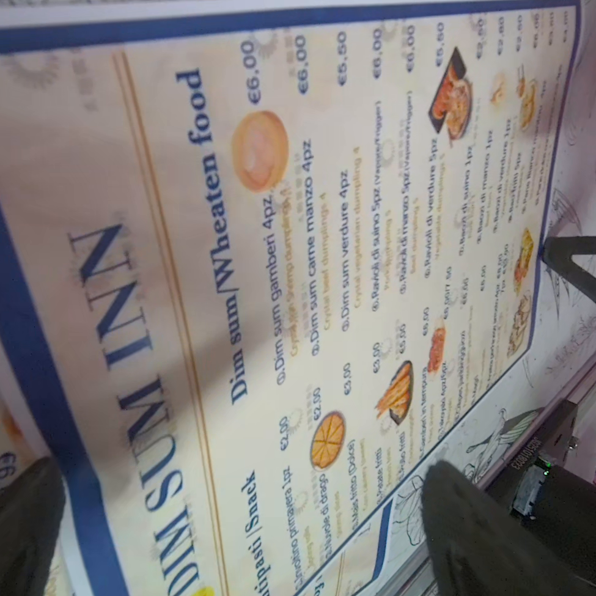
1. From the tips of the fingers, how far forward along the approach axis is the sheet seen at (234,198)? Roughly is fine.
Roughly 0.04 meters.
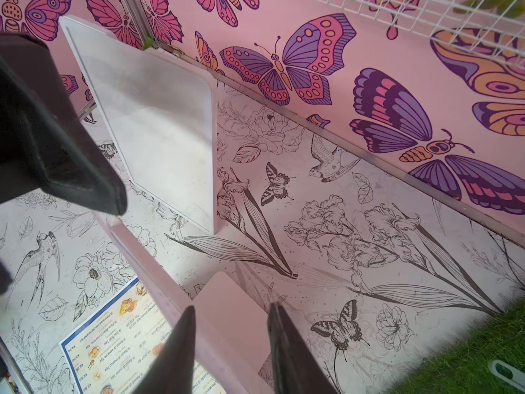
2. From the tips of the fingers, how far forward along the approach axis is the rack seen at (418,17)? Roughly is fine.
Roughly 0.30 meters.
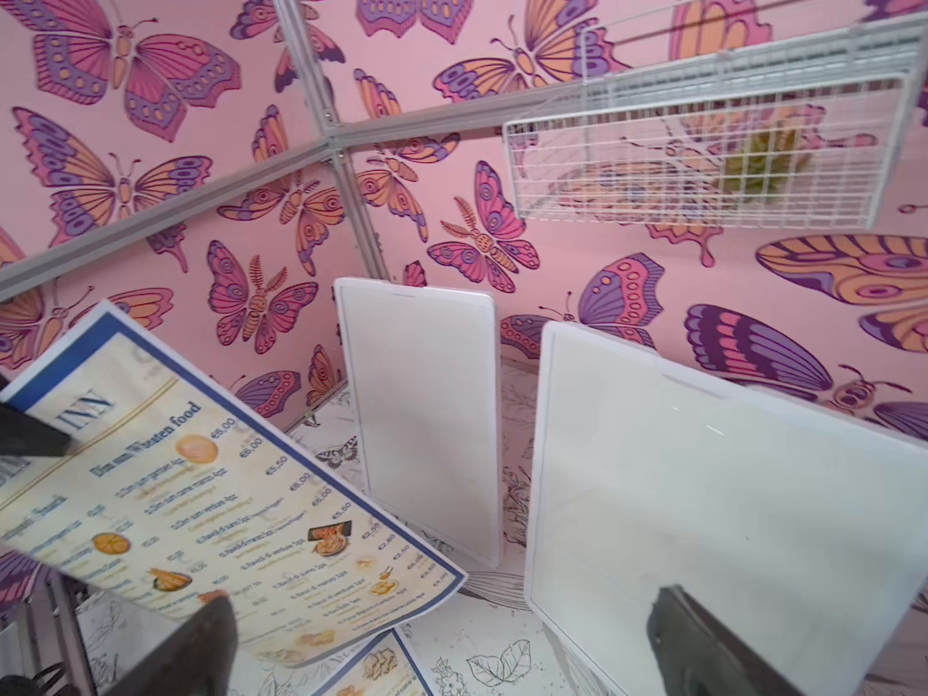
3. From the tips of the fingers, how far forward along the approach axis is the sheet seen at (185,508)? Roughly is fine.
Roughly 0.12 meters.
